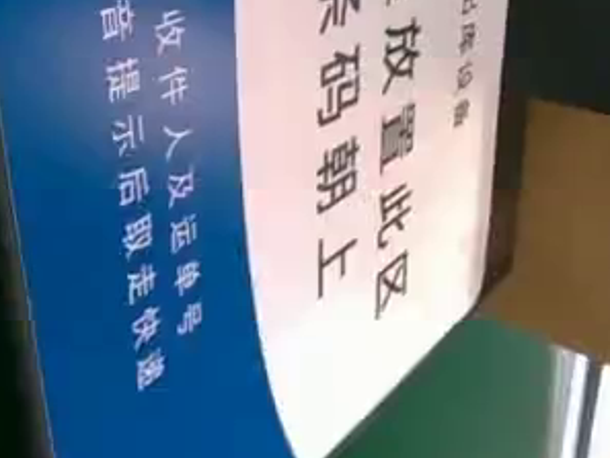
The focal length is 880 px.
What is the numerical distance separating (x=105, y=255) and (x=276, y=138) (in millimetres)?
73

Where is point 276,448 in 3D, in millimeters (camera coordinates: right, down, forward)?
(-11, 81, 340)

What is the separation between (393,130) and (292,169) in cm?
6.2

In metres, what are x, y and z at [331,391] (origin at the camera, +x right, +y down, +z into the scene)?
(0.010, 0.064, 0.362)

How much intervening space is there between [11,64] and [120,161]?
45 millimetres

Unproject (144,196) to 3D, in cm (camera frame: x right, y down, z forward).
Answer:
(-4.4, -0.9, 23.9)

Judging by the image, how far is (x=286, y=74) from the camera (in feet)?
0.899

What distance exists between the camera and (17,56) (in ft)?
0.623

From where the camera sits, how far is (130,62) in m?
0.218

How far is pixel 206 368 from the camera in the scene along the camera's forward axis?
0.287m

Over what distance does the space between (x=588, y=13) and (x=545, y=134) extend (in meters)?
0.079

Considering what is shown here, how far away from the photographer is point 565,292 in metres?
0.475

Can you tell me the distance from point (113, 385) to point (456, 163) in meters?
0.199

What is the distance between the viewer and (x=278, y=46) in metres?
0.267

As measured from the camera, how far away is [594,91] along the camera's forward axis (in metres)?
0.389

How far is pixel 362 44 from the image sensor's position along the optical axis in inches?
11.97

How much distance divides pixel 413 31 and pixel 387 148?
4.6cm

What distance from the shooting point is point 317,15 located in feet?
0.912
